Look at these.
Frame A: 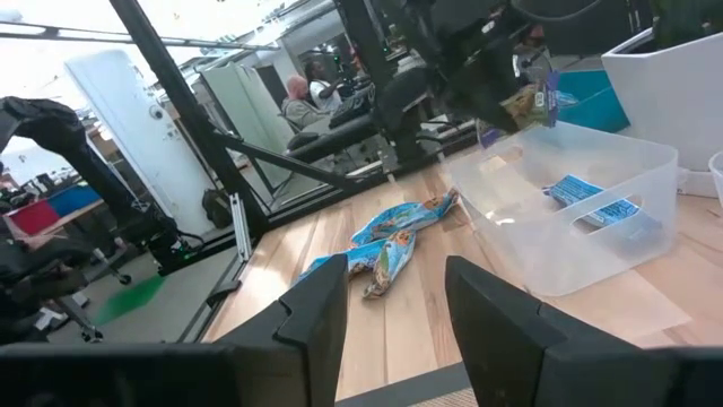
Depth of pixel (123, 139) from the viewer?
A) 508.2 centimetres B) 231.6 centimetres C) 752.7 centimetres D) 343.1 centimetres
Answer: D
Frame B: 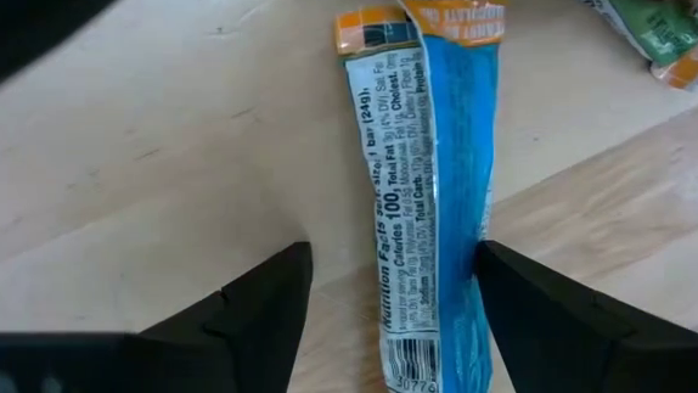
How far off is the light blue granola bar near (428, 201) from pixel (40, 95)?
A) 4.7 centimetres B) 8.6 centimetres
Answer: B
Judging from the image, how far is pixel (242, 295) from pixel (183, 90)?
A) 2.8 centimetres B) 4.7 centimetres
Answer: B
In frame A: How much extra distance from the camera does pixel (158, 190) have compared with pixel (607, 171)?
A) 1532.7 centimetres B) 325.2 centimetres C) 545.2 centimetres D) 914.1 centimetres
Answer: B
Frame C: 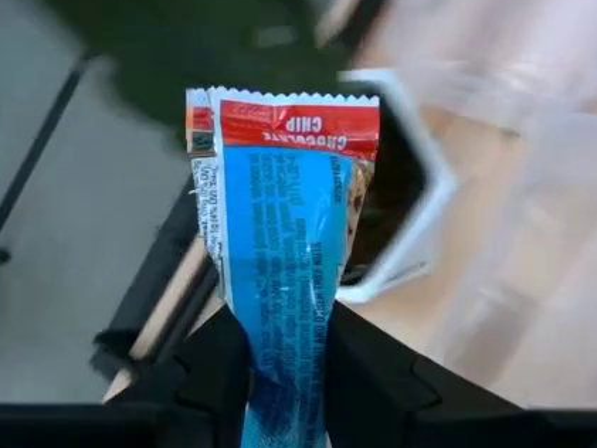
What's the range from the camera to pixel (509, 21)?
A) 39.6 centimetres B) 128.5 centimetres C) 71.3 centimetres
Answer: A
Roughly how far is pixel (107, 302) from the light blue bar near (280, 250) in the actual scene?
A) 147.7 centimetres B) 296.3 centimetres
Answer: A
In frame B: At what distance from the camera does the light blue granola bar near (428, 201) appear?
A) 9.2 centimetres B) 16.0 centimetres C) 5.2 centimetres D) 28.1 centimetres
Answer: A
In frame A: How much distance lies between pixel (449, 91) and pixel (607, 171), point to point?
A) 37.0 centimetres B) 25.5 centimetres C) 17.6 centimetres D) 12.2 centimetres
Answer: C
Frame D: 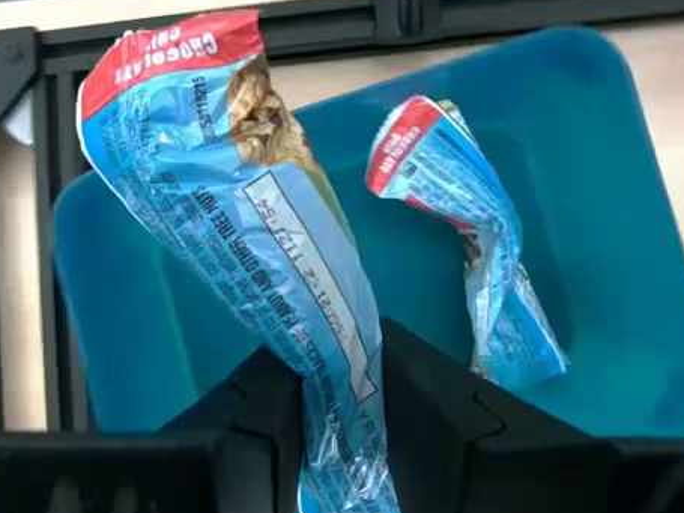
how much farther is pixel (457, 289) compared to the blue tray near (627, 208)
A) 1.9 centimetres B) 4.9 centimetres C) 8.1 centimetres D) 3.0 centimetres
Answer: B
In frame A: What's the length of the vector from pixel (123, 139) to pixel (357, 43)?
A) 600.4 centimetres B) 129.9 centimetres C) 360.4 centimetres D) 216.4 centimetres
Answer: C
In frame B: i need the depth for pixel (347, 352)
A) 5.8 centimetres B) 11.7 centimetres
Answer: B
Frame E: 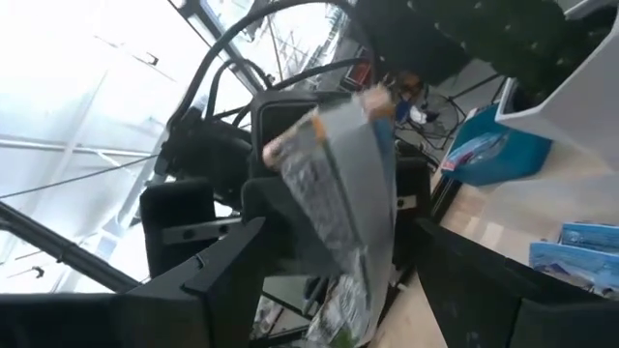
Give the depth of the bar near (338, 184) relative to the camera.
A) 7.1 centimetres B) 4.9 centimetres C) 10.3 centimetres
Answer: C
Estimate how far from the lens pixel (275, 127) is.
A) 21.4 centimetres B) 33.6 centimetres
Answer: A
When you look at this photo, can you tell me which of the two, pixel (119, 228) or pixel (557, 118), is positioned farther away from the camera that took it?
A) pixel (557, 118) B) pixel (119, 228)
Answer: B
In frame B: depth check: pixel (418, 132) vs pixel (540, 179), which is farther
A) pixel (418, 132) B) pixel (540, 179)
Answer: B
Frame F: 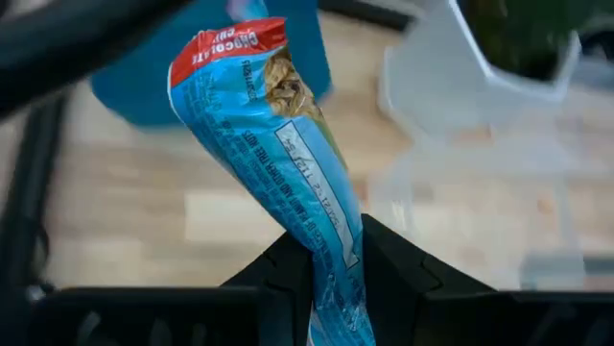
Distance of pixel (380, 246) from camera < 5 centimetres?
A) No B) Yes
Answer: A
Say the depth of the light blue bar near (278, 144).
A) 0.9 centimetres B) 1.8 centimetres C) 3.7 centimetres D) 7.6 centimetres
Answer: D
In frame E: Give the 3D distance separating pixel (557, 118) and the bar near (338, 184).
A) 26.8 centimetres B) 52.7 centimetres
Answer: A
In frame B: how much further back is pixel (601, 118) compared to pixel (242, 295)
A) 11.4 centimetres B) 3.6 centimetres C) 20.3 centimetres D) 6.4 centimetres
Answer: B
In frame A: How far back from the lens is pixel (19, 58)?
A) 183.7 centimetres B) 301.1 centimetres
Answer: B
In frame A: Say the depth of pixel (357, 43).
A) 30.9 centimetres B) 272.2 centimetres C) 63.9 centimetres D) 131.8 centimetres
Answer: C
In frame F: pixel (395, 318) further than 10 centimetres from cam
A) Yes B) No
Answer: B
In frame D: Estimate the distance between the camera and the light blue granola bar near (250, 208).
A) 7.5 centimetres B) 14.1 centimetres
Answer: A
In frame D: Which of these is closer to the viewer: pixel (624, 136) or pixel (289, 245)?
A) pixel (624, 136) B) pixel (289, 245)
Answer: B
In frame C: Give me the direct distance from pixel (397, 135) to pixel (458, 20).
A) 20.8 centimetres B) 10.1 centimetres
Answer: A
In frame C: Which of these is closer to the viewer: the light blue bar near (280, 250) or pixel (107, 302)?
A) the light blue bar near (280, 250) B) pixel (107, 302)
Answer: A
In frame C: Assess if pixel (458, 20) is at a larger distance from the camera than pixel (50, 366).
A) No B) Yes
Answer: A
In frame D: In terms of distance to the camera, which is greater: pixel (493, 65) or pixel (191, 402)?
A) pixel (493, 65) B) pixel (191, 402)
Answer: B
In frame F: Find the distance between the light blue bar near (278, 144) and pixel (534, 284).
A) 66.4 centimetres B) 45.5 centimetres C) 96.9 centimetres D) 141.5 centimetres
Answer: B
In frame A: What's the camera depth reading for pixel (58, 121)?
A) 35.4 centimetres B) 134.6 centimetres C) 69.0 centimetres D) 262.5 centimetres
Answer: C
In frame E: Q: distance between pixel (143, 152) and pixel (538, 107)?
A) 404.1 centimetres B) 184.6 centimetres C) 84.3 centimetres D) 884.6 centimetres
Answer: A
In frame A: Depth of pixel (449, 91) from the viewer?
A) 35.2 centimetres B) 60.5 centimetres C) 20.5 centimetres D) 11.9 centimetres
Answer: A
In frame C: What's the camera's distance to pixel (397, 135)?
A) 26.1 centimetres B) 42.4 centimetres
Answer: A
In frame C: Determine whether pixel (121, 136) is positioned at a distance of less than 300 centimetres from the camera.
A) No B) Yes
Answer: B
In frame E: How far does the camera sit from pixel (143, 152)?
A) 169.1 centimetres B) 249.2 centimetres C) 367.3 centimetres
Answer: C
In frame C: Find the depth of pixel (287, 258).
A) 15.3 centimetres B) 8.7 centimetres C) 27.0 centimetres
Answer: B
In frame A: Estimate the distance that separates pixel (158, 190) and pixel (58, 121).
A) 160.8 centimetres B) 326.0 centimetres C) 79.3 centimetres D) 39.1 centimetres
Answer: B
